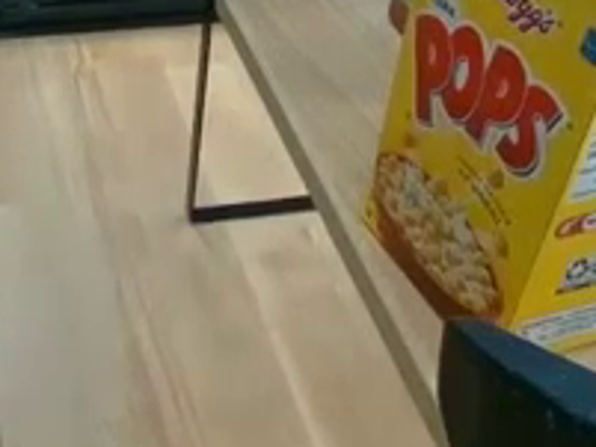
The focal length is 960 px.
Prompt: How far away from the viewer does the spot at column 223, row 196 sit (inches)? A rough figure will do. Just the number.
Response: 22

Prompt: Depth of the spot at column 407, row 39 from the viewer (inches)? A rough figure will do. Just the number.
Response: 11

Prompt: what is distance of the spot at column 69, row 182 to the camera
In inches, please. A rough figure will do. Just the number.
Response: 21

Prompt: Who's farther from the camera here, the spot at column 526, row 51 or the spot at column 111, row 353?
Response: spot at column 111, row 353

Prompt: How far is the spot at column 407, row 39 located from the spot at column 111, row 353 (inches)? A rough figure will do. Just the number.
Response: 10

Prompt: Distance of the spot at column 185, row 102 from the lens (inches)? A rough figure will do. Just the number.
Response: 24

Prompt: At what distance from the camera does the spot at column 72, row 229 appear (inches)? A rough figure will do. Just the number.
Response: 20

